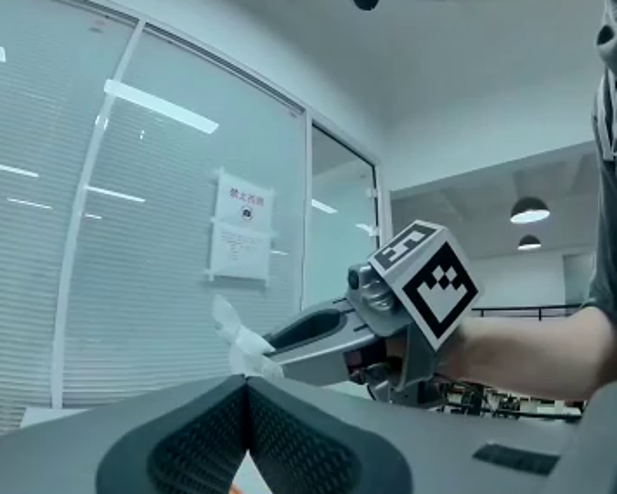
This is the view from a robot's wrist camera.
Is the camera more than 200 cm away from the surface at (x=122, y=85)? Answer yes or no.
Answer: No
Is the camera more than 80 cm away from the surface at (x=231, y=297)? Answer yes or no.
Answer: Yes
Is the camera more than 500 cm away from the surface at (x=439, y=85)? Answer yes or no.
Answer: No
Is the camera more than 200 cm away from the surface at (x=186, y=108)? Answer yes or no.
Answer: No
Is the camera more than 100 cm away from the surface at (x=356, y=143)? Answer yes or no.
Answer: Yes
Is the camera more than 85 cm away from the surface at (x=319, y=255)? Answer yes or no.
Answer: Yes
